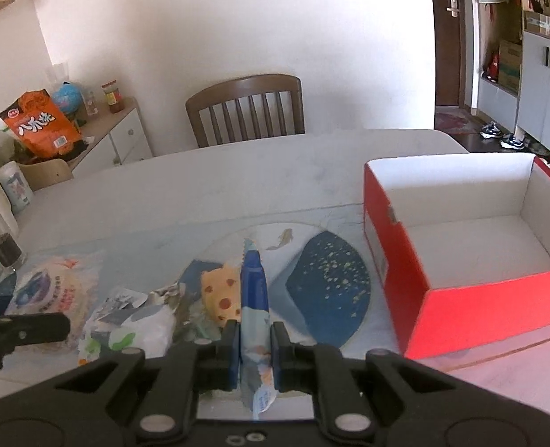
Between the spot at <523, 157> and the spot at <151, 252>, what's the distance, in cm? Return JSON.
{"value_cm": 58.3}
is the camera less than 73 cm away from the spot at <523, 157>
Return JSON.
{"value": true}
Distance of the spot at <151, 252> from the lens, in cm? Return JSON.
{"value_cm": 48.9}
